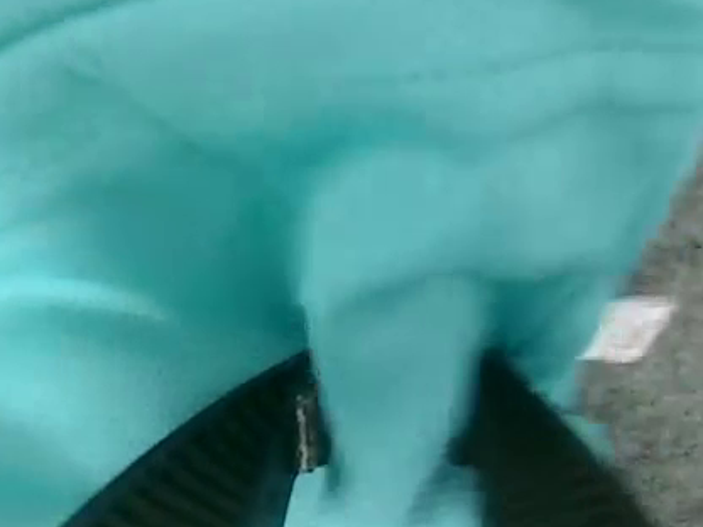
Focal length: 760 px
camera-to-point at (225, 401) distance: 11.7 cm.
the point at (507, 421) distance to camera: 11.0 cm.
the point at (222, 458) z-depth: 10.3 cm.
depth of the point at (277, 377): 12.4 cm.
